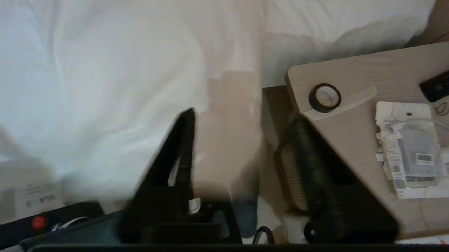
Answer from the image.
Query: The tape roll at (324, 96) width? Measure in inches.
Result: 2.3
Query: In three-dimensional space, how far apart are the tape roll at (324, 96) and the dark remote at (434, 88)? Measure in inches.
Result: 10.0
